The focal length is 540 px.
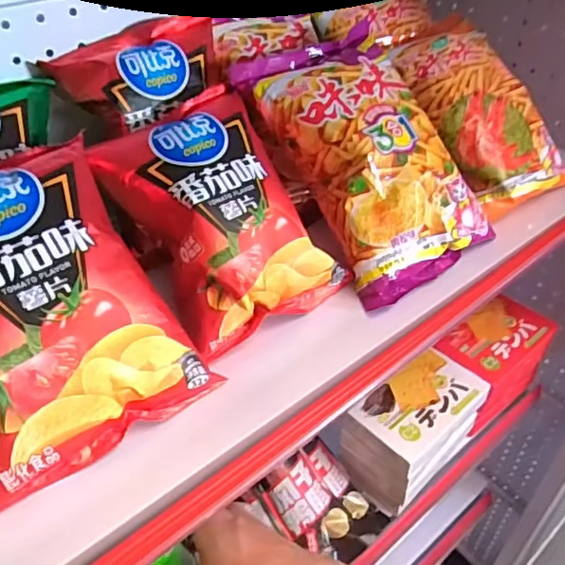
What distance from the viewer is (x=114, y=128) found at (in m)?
0.403

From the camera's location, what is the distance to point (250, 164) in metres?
0.374

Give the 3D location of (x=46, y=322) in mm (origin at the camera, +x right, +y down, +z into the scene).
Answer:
(-126, 21, 287)

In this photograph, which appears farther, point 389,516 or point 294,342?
point 389,516

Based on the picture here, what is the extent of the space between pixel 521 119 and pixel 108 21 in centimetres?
36.2

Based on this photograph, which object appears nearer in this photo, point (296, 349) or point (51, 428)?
point (51, 428)

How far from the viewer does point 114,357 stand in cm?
29.6

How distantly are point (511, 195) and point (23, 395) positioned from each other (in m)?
0.407

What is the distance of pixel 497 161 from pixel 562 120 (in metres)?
0.257

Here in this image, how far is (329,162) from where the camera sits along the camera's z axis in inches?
16.02

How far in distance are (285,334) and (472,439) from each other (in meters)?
0.401

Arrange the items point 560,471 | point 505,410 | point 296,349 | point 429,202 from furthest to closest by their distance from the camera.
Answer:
point 560,471 → point 505,410 → point 429,202 → point 296,349

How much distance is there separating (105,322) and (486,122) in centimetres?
36.7

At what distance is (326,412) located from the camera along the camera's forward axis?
33.6 cm

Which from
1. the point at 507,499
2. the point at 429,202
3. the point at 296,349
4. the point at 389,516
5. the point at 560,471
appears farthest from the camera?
the point at 507,499

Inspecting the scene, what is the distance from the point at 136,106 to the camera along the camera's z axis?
1.306 feet

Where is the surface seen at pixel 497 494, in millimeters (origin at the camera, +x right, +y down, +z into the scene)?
(400, 395, 1003)

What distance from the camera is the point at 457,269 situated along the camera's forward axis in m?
0.431

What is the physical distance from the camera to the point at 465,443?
0.666 meters

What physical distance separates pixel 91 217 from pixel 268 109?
0.541 ft

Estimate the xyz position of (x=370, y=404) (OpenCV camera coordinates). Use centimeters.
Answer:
(9.4, 13.1, 58.0)

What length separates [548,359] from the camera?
800mm
